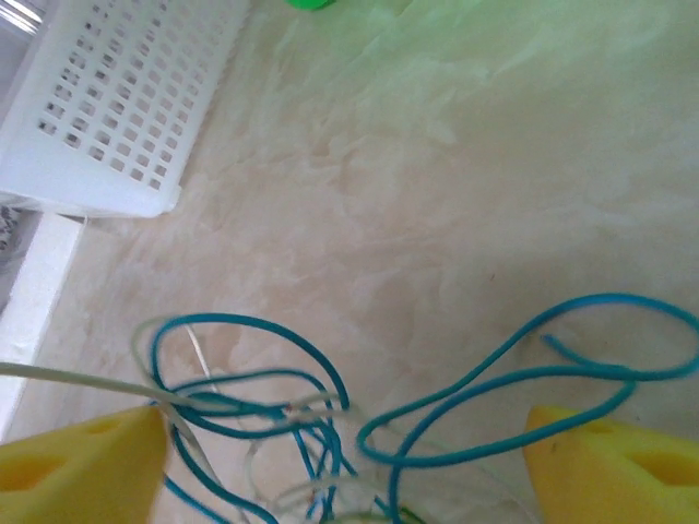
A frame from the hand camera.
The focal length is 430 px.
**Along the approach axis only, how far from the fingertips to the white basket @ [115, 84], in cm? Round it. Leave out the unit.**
21

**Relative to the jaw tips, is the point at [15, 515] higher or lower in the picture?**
lower

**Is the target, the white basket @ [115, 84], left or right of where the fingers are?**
left

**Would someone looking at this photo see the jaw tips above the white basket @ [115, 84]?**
no

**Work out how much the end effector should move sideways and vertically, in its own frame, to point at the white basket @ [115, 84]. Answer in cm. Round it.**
14 to the left, then 6 up

